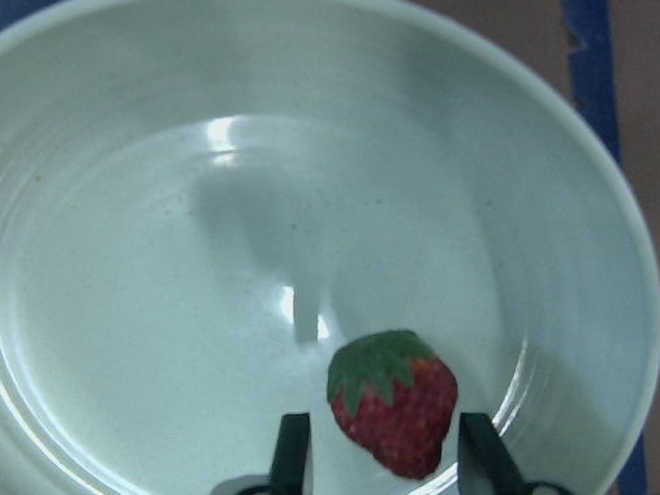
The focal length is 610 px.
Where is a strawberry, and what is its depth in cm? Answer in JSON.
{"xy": [392, 395], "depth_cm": 15.1}
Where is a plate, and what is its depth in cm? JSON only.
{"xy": [184, 193], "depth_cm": 14.7}
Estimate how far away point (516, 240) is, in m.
0.150
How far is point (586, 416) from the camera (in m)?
0.170
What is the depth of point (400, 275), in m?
0.159
